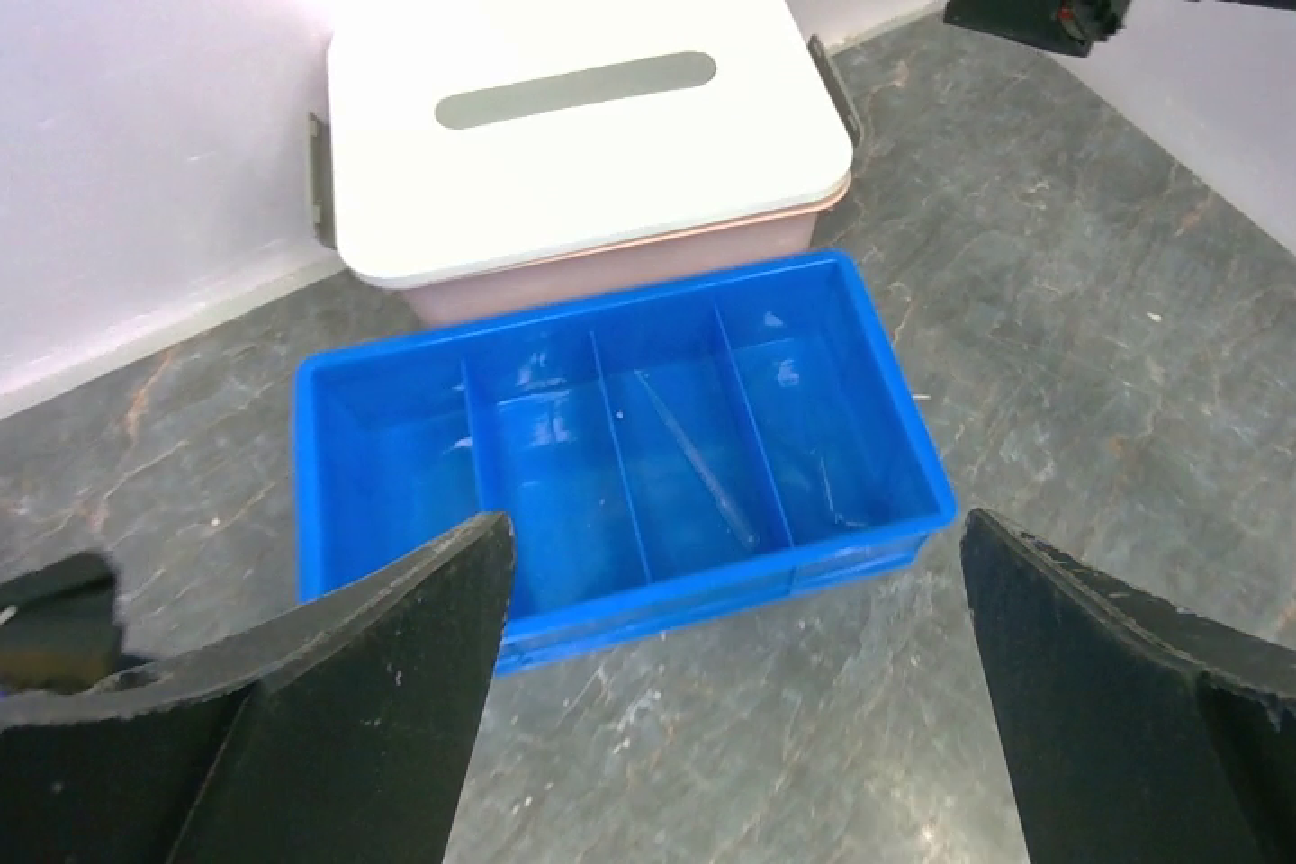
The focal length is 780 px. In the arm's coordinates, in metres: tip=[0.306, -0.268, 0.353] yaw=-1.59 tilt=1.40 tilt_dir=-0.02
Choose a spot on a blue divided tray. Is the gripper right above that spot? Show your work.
Blue divided tray: at (395, 477)
Going straight down, the gripper lands at: (723, 761)
Error right in the picture ≈ -0.217 m
Error up in the picture ≈ 0.173 m
Picture right, in the arm's axes = (cos(yaw), sin(yaw)) = (cos(-1.59), sin(-1.59)) = (-0.019, -1.000)
Picture up, in the arm's axes = (-sin(yaw), cos(yaw)) = (1.000, -0.019)
Move = error right × picture right + error up × picture up = -0.217 × (-0.019, -1.000) + 0.173 × (1.000, -0.019) = (0.177, 0.214) m
Target = tip + move = (0.306, -0.268) + (0.177, 0.214) = (0.483, -0.054) m
Distance to move = √(0.177² + 0.214²) = 0.278 m
Lined up (within 0.02 m)? 0.278 ≥ 0.02, so no
